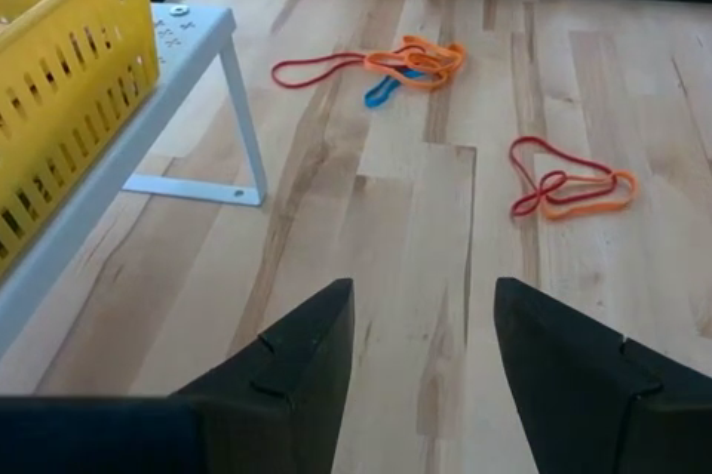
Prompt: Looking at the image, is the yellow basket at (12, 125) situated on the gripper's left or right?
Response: left

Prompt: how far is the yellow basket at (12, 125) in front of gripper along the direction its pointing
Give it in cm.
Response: 3.0

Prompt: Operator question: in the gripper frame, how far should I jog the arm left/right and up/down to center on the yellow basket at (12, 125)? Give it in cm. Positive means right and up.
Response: (-10.9, 3.4)

